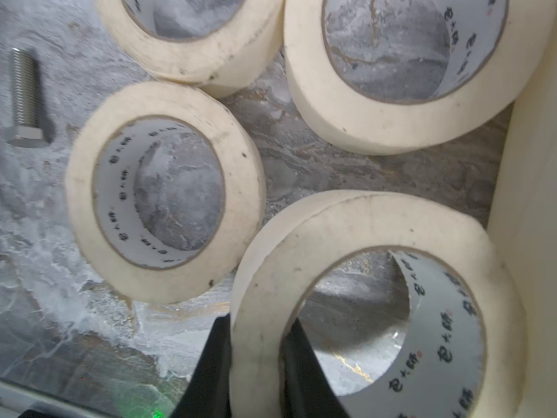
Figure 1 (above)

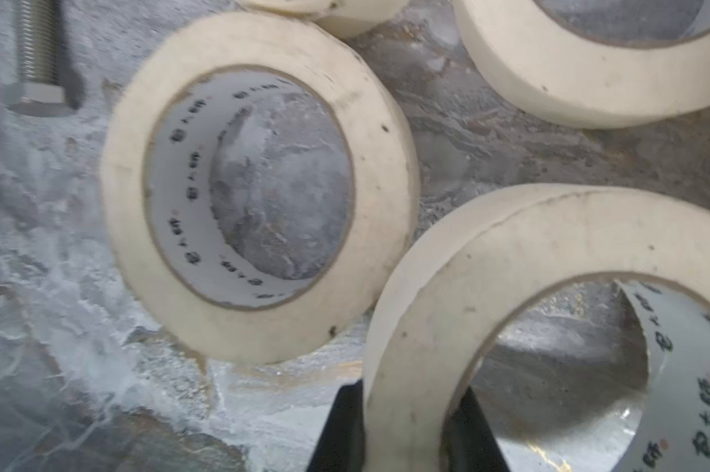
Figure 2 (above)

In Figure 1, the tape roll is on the left.
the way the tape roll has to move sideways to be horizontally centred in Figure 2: right.
